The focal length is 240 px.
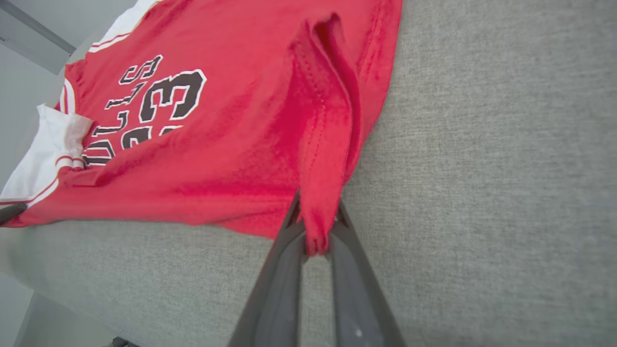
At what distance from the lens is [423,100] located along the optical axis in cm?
11.9

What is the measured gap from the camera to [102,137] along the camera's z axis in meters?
0.225

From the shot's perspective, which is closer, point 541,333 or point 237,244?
point 541,333

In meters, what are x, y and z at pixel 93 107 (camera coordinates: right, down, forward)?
(-0.246, -0.075, 0.263)

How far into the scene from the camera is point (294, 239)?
0.076 meters

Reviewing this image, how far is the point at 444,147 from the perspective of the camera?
10.9 cm

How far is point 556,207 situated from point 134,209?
24.0 centimetres

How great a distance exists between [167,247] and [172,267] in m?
0.014

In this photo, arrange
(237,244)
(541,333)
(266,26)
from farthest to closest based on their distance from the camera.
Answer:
(266,26)
(237,244)
(541,333)

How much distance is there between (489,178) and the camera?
0.326ft

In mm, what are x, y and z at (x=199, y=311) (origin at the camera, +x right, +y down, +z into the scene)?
(-65, 83, 140)

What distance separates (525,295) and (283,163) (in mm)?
115

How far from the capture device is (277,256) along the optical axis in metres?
0.069

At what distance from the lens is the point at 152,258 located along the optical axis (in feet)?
0.548

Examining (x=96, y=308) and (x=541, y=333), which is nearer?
(x=541, y=333)

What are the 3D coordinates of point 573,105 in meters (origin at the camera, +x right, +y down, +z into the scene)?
(0.112, -0.028, 0.094)

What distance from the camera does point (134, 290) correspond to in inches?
6.65

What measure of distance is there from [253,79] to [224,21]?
0.090 m

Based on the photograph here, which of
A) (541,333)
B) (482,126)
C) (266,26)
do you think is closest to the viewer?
(541,333)

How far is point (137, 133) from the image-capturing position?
0.643ft

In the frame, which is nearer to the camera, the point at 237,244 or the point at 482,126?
the point at 482,126

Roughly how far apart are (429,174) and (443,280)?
45mm

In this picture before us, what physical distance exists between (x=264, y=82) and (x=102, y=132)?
0.196 meters
